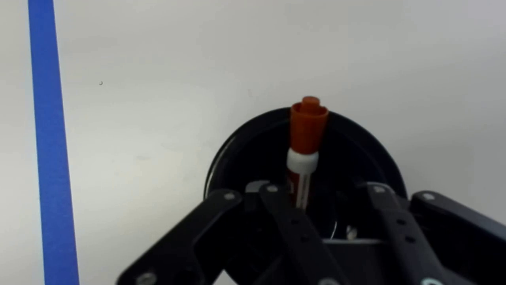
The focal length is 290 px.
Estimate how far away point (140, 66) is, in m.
0.268
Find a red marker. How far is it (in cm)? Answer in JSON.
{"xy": [308, 113], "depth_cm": 14.4}
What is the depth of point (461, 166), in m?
0.249
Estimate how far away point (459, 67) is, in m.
0.278
